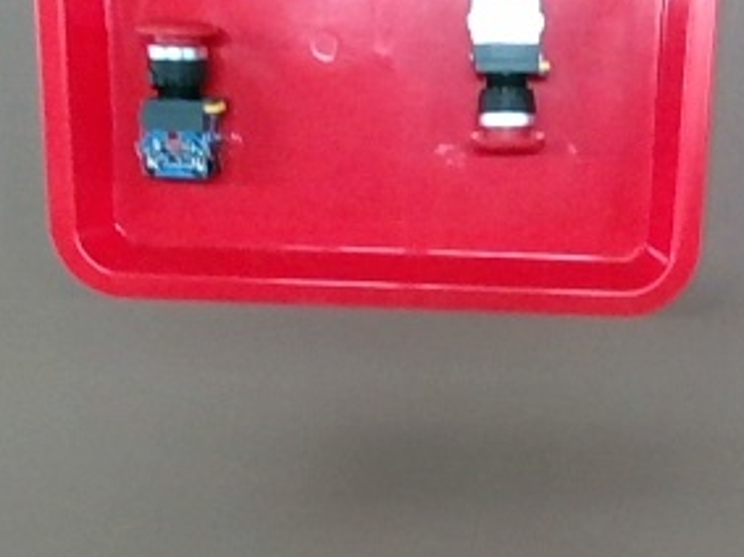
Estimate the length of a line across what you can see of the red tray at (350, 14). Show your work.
True size ≈ 33.1 cm
Edge pixels: (38, 17), (713, 42)
Size in pixels = √((713 - 38)² + (42 - 17)²) = 675 px
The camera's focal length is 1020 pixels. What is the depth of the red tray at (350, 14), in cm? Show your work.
Distance from the camera = focal length · true size / size in pixels = 1020 · 33.1 / 675 = 50.0 cm
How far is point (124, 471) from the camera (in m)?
0.576
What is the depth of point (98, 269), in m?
0.525
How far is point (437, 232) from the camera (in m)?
0.548
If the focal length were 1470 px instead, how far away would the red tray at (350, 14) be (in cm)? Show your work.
Distance from the camera = focal length · true size / size in pixels = 1470 · 33.1 / 675 = 72.1 cm
